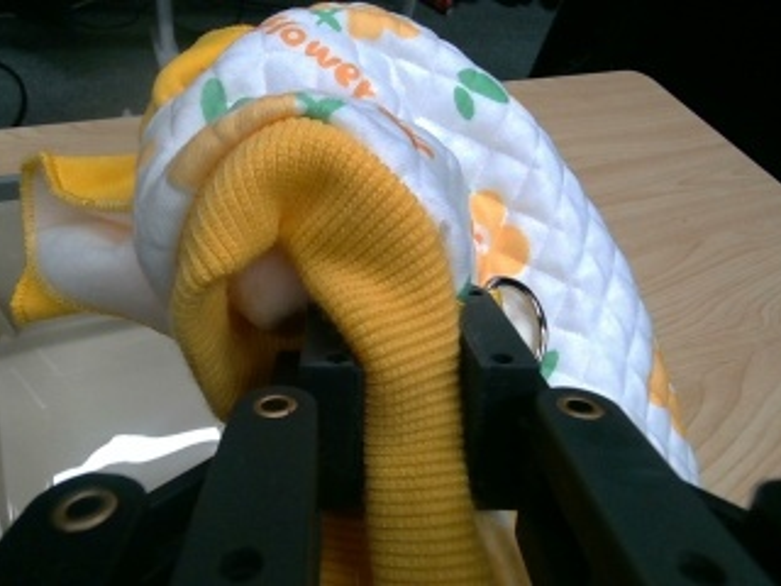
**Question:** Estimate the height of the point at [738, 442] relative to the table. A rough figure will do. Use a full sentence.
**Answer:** Measured up from the table, the point at [738, 442] is at 0 centimetres.

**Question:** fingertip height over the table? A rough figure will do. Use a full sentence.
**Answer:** To bring its tips level with the table, the hand must descend 16 centimetres.

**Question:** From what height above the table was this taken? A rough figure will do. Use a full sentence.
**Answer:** The camera is 25 centimetres above the table.

